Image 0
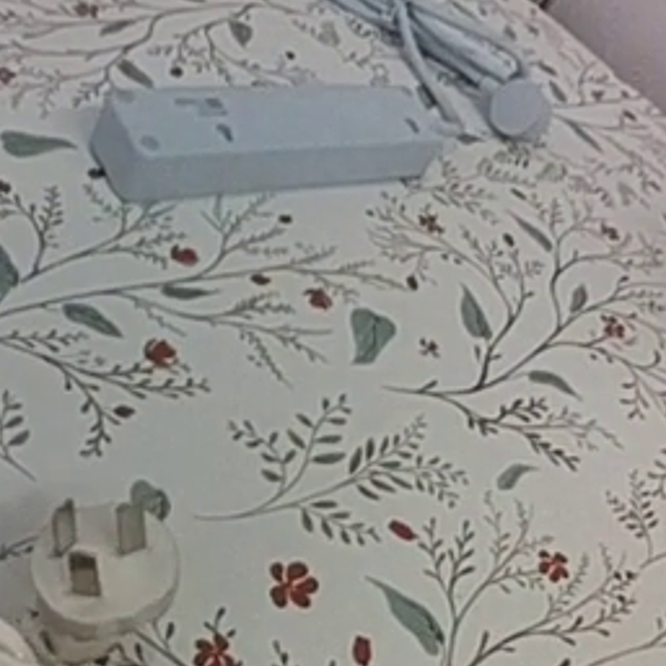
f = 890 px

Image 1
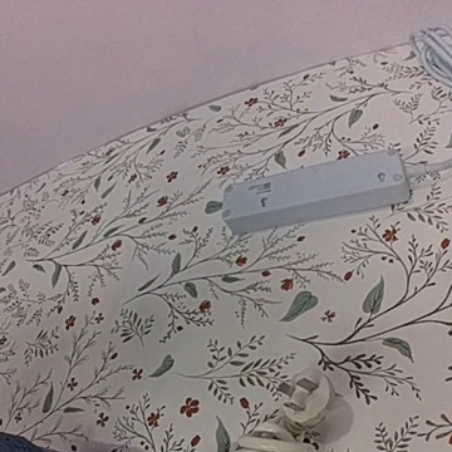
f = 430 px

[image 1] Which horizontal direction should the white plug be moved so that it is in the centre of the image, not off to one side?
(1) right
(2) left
(2) left
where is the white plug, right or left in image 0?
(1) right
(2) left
(2) left
